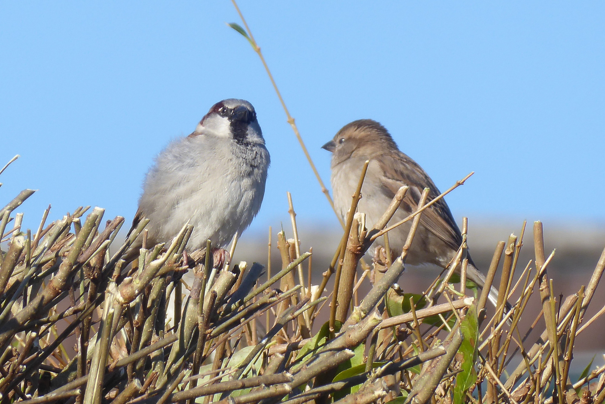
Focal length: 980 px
- what depth is the green leaf at 356,370 at
a) 99.7 cm
b) 23.4 cm
c) 48.3 cm
- c) 48.3 cm
- Report the depth value at the spot at 330,328.
a) 186.1 cm
b) 49.8 cm
c) 96.3 cm
d) 359.8 cm
- b) 49.8 cm
- is the spot at 239,316 closer than 110 cm to the camera
a) Yes
b) No
- a) Yes
- Does the camera see the spot at 393,308 from a shorter distance than the spot at 2,316?
a) No
b) Yes
- a) No
- Now find how far the spot at 330,328 is from the green leaf at 356,370.
- 2.7 cm
